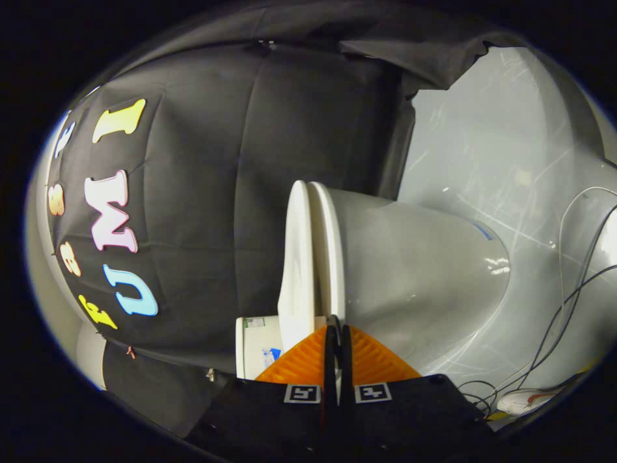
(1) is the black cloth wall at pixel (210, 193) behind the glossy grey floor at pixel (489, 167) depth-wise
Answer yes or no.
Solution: yes
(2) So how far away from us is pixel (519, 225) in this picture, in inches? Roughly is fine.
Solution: 10 inches or so.
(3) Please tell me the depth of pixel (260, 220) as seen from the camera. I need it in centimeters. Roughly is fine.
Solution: 72 centimeters from the camera.
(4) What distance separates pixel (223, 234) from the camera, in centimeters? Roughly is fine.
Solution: Its depth is about 71 centimeters.
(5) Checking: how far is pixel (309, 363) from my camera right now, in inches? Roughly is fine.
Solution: It's about 4 inches away.
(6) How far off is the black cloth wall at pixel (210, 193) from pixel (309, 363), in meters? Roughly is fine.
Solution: Roughly 0.69 meters.
